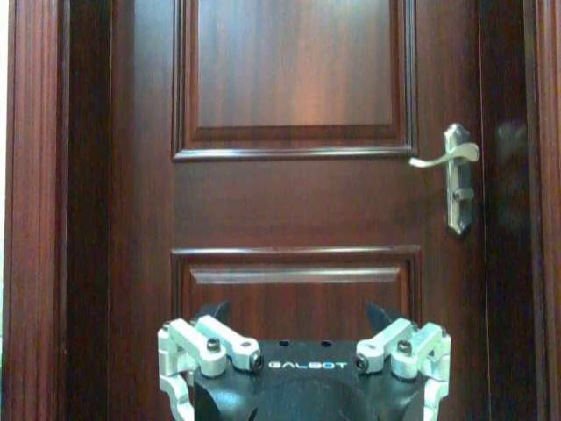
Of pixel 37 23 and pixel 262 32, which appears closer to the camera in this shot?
pixel 37 23

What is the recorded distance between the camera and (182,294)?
51.3cm

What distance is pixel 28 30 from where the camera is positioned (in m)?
0.407

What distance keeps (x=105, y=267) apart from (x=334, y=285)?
407 millimetres

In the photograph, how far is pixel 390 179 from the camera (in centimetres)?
52.0

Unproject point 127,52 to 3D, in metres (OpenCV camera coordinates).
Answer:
(-0.292, -0.225, 0.522)

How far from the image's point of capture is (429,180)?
51.9 cm

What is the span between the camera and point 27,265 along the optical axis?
0.400 m

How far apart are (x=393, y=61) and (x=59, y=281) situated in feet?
2.023

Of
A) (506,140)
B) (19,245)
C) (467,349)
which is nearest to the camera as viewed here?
(19,245)

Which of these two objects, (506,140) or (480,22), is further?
(480,22)

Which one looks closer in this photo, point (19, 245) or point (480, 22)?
point (19, 245)

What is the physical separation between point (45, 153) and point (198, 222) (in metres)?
0.232

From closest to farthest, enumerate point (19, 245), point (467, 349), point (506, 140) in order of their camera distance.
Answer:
point (19, 245), point (506, 140), point (467, 349)

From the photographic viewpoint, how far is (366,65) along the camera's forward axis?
529 mm

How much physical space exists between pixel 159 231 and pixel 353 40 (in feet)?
1.470

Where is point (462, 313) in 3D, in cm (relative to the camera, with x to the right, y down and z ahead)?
(32.4, 13.6, 51.2)

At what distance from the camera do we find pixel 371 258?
51.8 centimetres

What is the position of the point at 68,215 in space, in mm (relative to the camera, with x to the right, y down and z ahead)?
(-322, 2, 419)

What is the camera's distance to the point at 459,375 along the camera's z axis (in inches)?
20.08

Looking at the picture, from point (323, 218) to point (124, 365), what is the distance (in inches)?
16.19

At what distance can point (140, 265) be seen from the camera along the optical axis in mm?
511

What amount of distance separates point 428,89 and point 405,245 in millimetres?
222
